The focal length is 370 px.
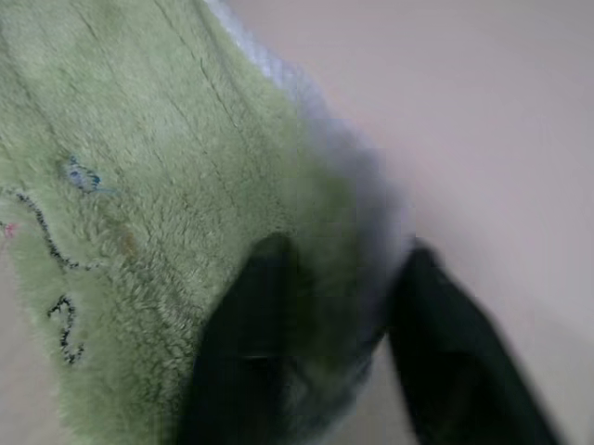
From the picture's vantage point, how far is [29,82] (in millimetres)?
99

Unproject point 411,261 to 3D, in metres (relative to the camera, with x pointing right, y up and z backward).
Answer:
(0.022, -0.007, -0.068)

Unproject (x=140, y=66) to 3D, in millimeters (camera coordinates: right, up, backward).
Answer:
(-44, 46, -105)

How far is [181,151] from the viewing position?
9.9cm

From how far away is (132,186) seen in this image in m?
0.093

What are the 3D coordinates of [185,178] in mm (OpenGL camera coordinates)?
(-29, 12, -97)

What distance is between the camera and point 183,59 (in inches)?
4.21

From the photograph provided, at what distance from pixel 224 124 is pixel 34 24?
6.5 cm

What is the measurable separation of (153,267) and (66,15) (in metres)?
0.083

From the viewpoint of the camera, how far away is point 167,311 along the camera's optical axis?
0.082 m

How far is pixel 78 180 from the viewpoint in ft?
0.296

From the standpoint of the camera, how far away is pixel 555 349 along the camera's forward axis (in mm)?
123

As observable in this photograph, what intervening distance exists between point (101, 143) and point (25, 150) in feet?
0.058

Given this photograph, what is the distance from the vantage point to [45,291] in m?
0.077

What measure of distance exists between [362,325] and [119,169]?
7.1 centimetres

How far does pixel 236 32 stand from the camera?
113 millimetres

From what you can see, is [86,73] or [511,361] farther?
[86,73]

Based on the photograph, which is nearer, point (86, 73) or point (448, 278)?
point (448, 278)

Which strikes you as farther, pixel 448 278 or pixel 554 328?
pixel 554 328

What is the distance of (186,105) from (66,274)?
54 mm

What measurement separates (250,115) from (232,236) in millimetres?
36
